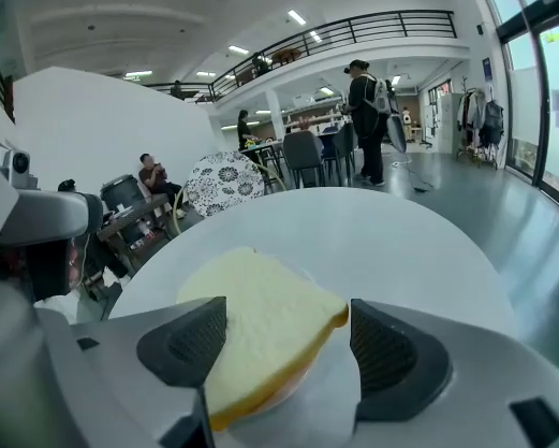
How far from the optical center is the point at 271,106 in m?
3.77

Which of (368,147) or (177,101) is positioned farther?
(177,101)

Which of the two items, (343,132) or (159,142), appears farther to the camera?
(159,142)

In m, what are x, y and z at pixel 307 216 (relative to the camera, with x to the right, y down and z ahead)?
(0.053, -0.014, 0.305)

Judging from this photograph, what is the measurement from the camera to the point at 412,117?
391.2 cm

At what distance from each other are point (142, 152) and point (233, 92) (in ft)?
10.95

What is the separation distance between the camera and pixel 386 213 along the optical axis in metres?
0.24

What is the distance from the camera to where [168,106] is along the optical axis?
2561 mm

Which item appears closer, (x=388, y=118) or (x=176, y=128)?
(x=388, y=118)

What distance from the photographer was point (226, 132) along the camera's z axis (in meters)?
5.08

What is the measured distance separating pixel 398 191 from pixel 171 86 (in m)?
5.99

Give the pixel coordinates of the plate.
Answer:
(283, 395)

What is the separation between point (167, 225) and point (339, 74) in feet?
17.04

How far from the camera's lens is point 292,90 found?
157.50 inches

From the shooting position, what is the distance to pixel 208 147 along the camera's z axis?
12.030 ft

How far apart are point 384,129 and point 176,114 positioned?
387.3 cm

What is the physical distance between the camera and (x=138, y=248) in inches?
46.55

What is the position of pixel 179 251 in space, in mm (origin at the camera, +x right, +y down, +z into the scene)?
(-194, 55, 285)
